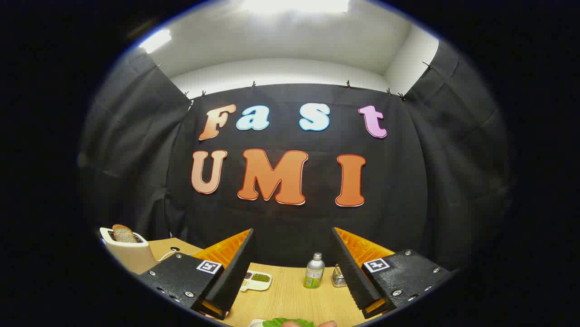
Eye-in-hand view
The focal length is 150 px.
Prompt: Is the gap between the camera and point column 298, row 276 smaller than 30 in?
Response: Yep.

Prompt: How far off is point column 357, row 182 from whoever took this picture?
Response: 755 mm.

